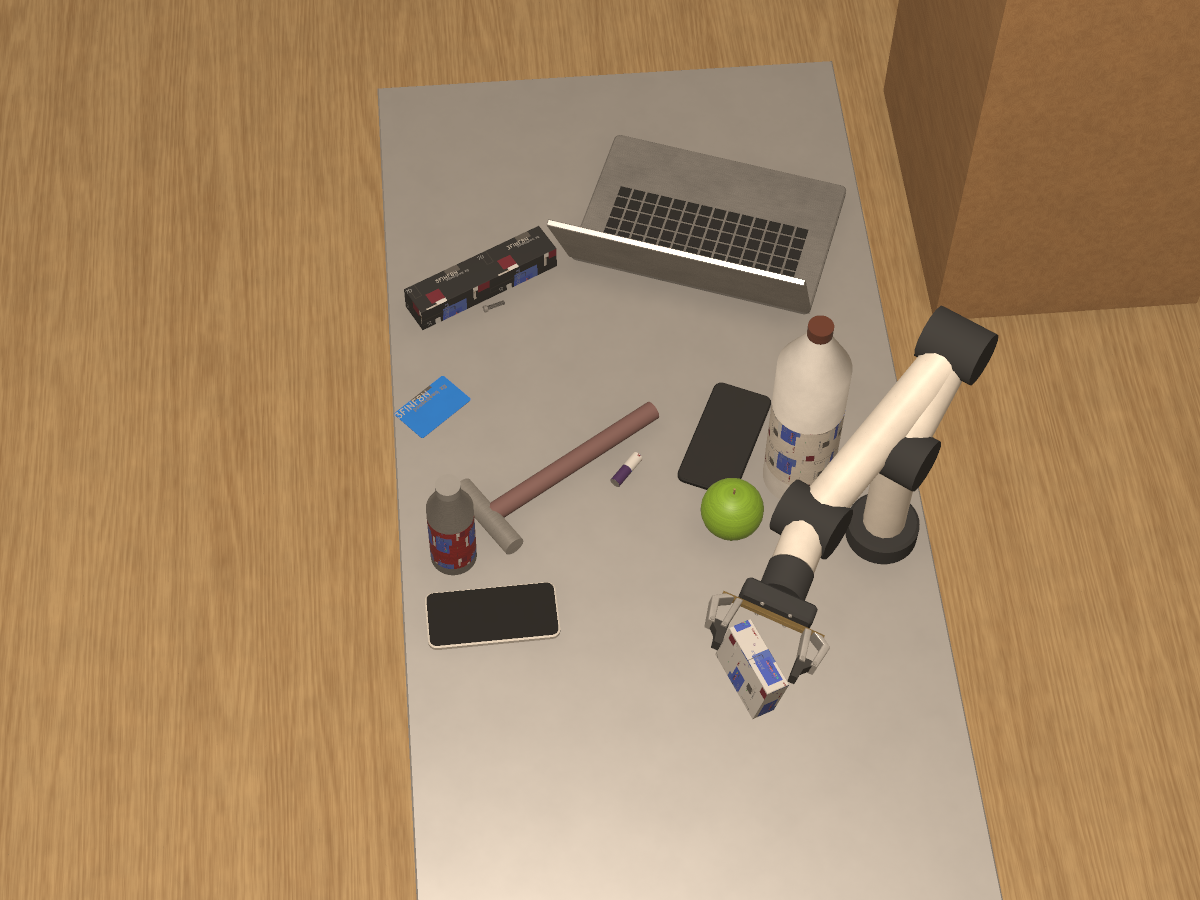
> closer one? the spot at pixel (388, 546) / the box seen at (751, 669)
The box seen at (751, 669), I think.
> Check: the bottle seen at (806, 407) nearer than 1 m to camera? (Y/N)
N
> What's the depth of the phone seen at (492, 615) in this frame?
Roughly 2.63 m from the viewpoint.
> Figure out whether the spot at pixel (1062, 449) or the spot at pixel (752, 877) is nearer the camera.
The spot at pixel (752, 877) is nearer.
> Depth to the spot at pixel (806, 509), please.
Estimated at 2.52 m.
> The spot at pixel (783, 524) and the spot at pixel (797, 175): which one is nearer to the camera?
The spot at pixel (783, 524).
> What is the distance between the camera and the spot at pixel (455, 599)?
I'd say 2.65 m.
